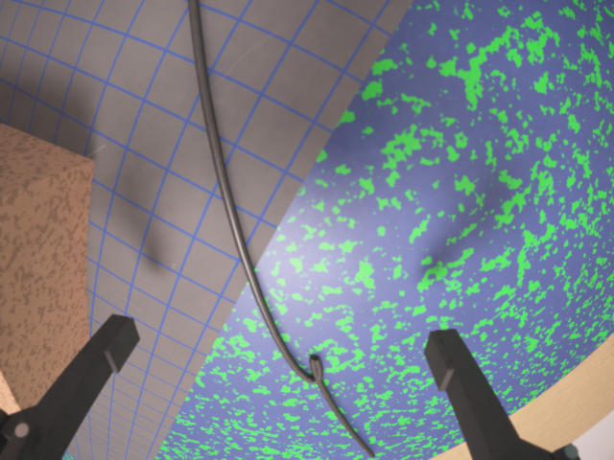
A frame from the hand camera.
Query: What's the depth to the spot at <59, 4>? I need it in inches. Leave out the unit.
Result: 3.1
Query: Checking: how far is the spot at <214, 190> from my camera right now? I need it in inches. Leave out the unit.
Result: 4.3
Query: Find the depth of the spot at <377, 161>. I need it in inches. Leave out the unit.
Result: 4.2
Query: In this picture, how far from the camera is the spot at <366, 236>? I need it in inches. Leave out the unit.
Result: 4.6
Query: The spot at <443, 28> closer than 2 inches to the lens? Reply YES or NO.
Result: NO
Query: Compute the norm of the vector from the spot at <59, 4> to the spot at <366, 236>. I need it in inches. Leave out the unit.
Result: 6.7
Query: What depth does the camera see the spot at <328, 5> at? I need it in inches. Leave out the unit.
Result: 3.3
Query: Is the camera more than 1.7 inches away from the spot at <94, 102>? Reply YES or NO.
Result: YES
